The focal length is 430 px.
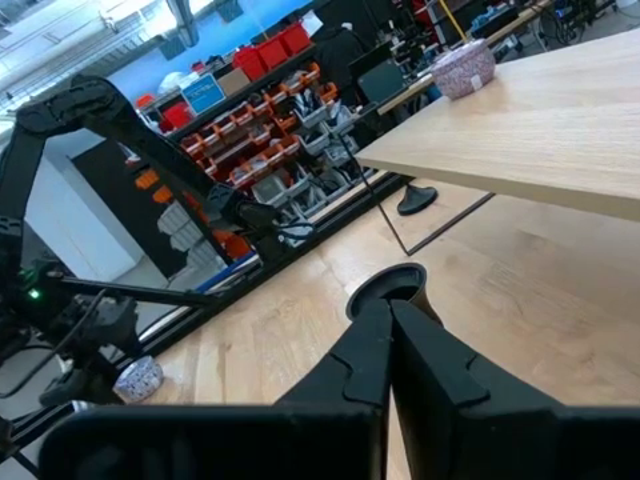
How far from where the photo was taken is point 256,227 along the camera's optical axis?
747mm

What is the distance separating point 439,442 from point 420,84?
249.4cm

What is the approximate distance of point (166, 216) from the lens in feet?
9.42

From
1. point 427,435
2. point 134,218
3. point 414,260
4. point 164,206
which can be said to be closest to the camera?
point 427,435

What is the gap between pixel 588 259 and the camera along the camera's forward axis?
36.1cm

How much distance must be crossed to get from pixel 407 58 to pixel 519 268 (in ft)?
9.76

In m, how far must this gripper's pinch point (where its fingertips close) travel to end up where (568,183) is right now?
0.14

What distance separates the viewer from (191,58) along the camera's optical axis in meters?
4.27

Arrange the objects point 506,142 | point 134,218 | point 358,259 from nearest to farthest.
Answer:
point 506,142
point 358,259
point 134,218

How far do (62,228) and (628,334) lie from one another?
465.7cm

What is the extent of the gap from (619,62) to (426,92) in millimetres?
2427

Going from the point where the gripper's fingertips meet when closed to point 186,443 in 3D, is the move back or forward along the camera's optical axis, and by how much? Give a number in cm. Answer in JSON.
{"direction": "back", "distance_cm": 7.3}

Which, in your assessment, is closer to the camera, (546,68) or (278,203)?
(546,68)

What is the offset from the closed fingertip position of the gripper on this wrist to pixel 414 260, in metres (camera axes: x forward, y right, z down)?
(0.426, 0.101, 0.007)

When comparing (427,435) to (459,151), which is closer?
(427,435)

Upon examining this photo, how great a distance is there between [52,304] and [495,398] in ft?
2.10

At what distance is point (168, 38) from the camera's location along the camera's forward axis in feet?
13.72

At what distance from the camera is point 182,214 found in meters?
2.89

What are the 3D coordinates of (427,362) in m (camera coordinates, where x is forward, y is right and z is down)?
(0.070, 0.018, 0.020)

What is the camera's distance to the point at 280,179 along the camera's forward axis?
245.5 cm

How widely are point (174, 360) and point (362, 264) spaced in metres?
0.35

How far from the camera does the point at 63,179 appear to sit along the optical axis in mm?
4066

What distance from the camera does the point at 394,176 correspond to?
2.686 feet

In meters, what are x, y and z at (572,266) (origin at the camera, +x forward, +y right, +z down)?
(0.366, 0.223, 0.023)

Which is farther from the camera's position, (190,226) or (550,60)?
(190,226)

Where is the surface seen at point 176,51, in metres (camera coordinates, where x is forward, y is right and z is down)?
(4.211, -1.376, -1.816)

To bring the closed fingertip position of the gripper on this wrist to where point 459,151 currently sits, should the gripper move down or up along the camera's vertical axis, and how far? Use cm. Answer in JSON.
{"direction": "up", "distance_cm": 8.5}
